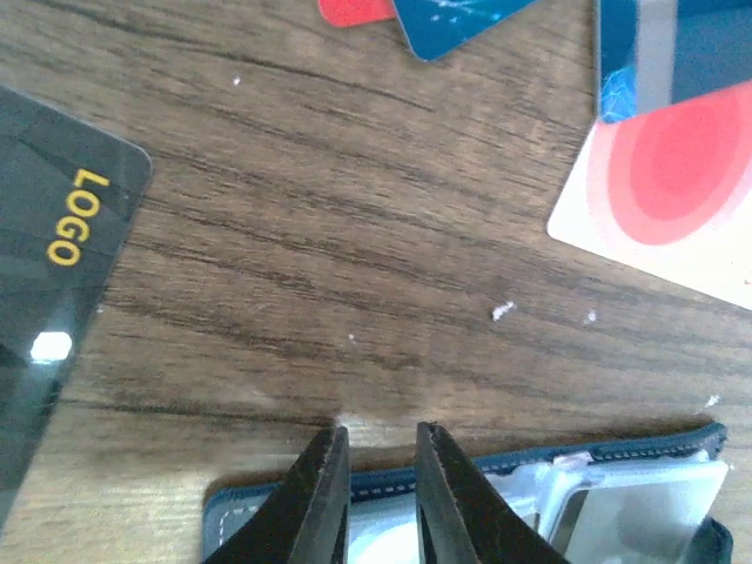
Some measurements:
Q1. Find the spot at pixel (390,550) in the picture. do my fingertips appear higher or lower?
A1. higher

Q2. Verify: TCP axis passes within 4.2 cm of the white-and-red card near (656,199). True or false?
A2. false

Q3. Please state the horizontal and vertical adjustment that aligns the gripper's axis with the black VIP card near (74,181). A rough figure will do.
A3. left 4 cm, up 6 cm

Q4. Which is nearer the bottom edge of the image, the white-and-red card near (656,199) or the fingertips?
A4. the fingertips

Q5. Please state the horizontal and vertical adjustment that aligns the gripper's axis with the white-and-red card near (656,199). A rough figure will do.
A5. right 6 cm, up 5 cm

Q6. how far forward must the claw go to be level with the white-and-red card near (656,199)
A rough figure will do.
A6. about 3 cm

